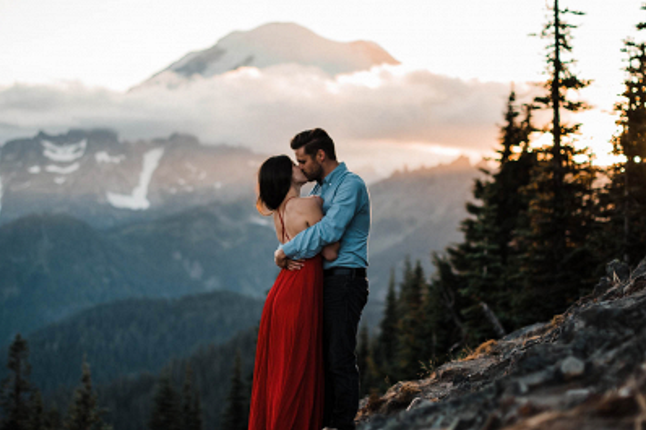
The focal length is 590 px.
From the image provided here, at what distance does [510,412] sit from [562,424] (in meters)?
0.43

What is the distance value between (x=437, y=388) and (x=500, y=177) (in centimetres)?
2988

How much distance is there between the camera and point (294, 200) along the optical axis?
713 cm

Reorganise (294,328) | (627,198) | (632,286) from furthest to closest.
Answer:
(627,198) > (632,286) > (294,328)

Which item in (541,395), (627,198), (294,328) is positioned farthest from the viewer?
(627,198)

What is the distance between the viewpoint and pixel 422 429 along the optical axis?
4835 mm

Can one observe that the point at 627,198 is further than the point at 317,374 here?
Yes

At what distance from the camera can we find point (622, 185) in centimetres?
2707

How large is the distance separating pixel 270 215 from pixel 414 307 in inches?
1764

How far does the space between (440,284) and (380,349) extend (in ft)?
150

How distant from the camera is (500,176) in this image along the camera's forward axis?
3676 cm

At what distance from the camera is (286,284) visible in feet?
23.7

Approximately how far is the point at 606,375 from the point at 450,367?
607 cm

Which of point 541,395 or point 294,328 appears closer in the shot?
point 541,395

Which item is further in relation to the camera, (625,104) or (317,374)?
(625,104)

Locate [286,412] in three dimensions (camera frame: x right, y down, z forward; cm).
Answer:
(-43, 233, 720)

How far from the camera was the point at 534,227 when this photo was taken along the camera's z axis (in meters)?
27.4

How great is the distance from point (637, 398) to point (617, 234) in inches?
970

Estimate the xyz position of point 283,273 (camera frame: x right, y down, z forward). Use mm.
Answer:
(-493, 714, 7413)

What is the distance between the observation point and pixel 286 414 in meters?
7.20

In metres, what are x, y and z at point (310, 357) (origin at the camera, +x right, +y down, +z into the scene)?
(-0.15, 1.68, 7.19)

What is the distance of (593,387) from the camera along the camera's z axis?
416 cm

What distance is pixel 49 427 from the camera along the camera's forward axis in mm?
55665
